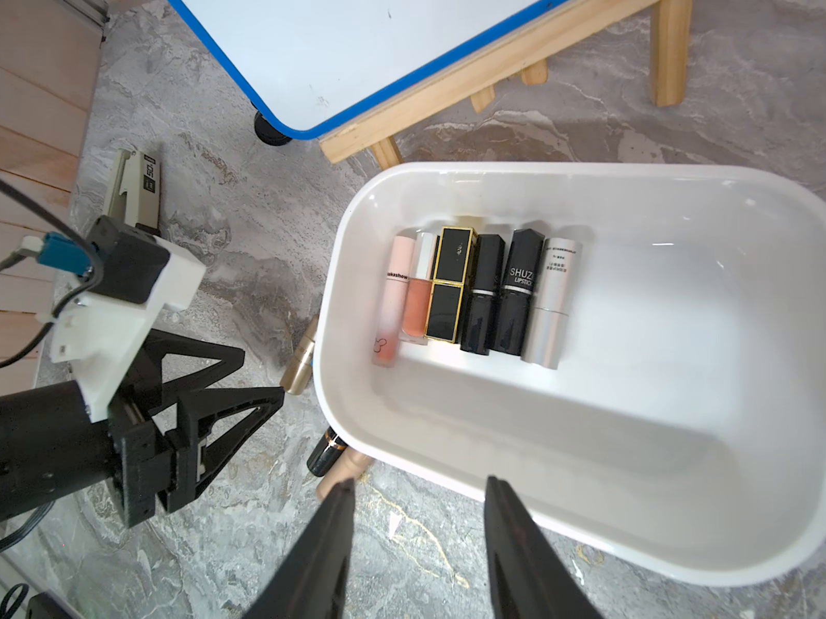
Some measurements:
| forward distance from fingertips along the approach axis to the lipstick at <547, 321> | 0.121 meters |
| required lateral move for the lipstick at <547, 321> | Right |
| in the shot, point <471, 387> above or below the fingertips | Above |
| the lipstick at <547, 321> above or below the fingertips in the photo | Above |
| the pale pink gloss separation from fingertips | 0.178 meters |
